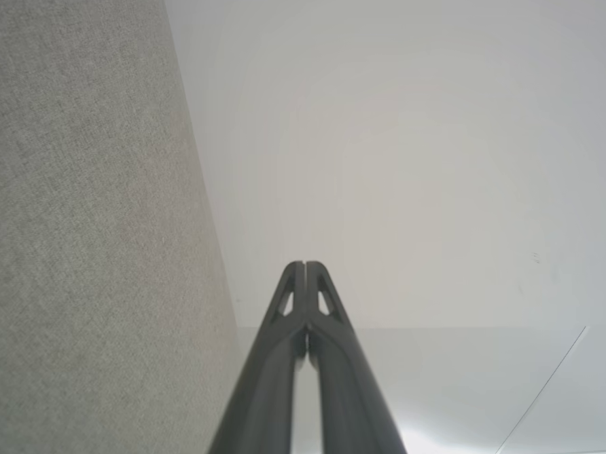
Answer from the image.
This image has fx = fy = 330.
What is the distance between the surface at (58, 337) and the surface at (187, 155), measured point to point? Use metres.

0.22

depth of the surface at (64, 191)
Use metres.

0.18

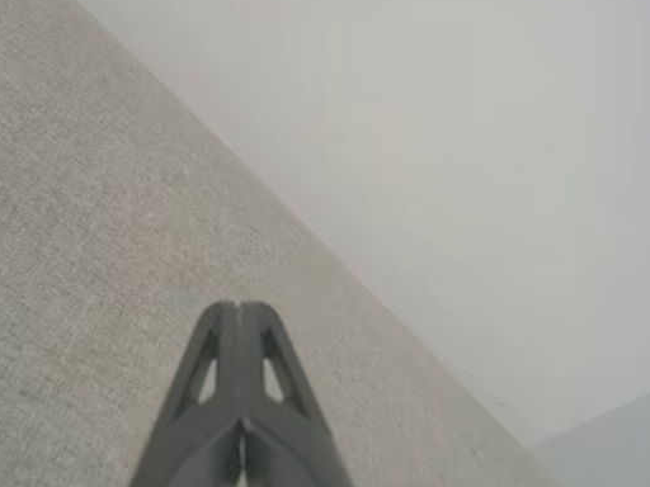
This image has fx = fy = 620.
What is the distance between the surface at (337, 176) and the surface at (570, 103), measured point to point? Use metres.

0.23

depth of the surface at (546, 412)
Use metres.

0.85

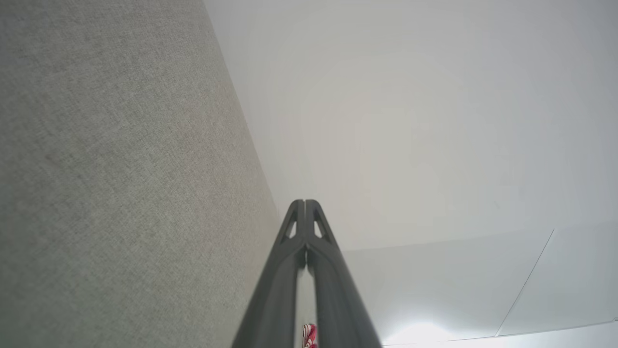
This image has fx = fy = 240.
What is the distance between the surface at (185, 180) and the surface at (236, 279), measured point to point? Use metres.

0.13

depth of the surface at (147, 123)
Use metres.

0.19

